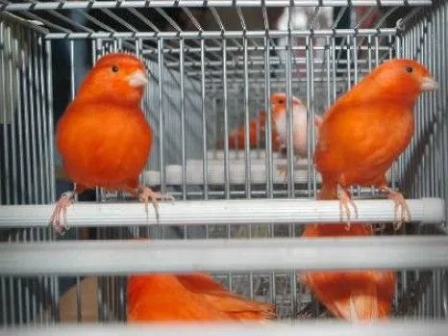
<question>How wide is the orange bird on perch at pixel x=371, y=132 where the fingers would close on it?</question>
<answer>4.9 centimetres</answer>
<question>i need the depth for the metal rod at pixel x=227, y=34</question>
<answer>65.5 centimetres</answer>
<question>how long is the thing, the metal rod at pixel x=227, y=34</question>
<answer>23.0 centimetres</answer>
<question>Report the depth value at the orange bird on perch at pixel x=371, y=132.</question>
<answer>56.0 centimetres</answer>
